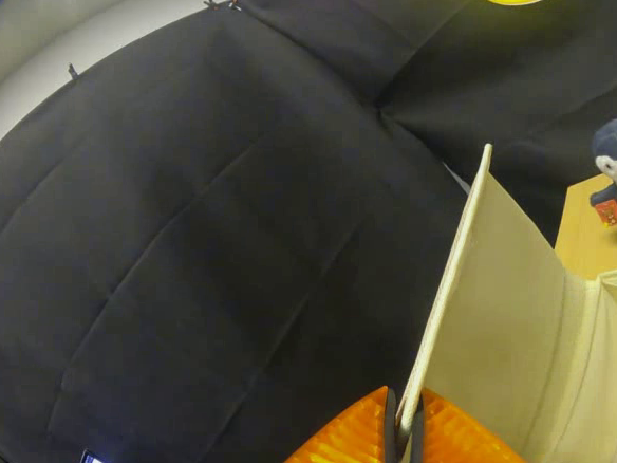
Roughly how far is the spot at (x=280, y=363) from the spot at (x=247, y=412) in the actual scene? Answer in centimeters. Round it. Around 14 cm.
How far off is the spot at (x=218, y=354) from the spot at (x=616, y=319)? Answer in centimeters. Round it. It's about 67 cm.
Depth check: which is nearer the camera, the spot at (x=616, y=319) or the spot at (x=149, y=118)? The closer one is the spot at (x=616, y=319).
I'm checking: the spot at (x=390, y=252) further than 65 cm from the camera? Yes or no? yes
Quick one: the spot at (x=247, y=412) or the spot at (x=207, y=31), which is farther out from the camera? The farther one is the spot at (x=207, y=31).
